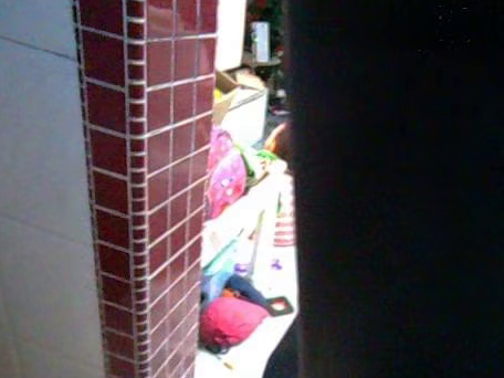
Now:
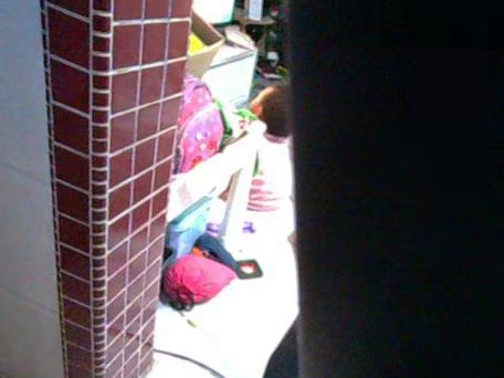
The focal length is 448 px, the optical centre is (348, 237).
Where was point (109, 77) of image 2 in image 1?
[145, 140]
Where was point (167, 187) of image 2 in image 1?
[200, 235]
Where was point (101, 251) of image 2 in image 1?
[143, 306]
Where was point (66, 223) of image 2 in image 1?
[109, 282]
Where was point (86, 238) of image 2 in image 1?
[129, 295]
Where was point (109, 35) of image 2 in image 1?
[144, 101]
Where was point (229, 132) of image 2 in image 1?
[251, 174]
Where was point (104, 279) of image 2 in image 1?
[147, 332]
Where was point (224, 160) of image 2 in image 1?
[249, 202]
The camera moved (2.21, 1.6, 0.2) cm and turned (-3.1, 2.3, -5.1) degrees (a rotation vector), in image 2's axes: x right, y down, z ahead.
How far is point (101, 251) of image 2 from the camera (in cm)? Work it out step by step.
Same point in image 1: (143, 306)
Lens distortion: small
Corrected for the turn = (143, 306) rotated by (3.1, -2.3, 5.1) degrees = (118, 263)
Parallax in x = 118 − 101 = 17 px
Pixels from centre = 118 − 348 = -230 px
Depth = (focal length × move right − pixels from centre × move ahead) ÷ parallax = (448 × 2.21 − (-230) × 0.2) ÷ 17 = (990.08 − (-46)) ÷ 17 = 1036.08 ÷ 17 = 60.9 cm
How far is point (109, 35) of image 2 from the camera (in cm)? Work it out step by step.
Same point in image 1: (144, 101)
Lens distortion: small
Corrected for the turn = (144, 101) rotated by (3.1, -2.3, 5.1) degrees = (132, 52)
Parallax in x = 132 − 109 = 23 px
Pixels from centre = 132 − 348 = -216 px
Depth = (focal length × move right − pixels from centre × move ahead) ÷ parallax = (448 × 2.21 − (-216) × 0.2) ÷ 23 = (990.08 − (-43.2)) ÷ 23 = 1033.28 ÷ 23 = 44.9 cm
